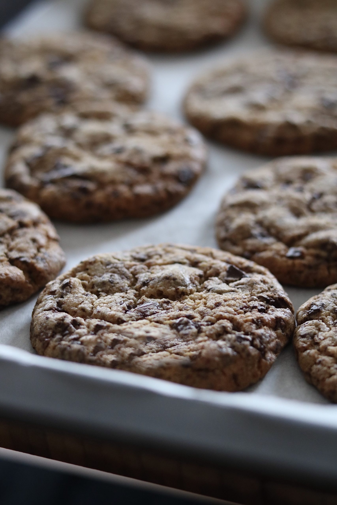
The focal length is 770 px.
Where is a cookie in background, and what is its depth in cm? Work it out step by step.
Location: (104, 162)
Opposite edges: (6, 165), (204, 160)
Size in pixels = sqrt((204 - 6)^2 + (165 - 160)^2) = 198 px
Real size ≈ 9.3 cm
Depth = focal length * real size / size in pixels = 770 * 9.3 / 198 = 36.2 cm
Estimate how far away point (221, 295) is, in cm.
28.7
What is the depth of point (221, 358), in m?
0.262
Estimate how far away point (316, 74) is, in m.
0.426
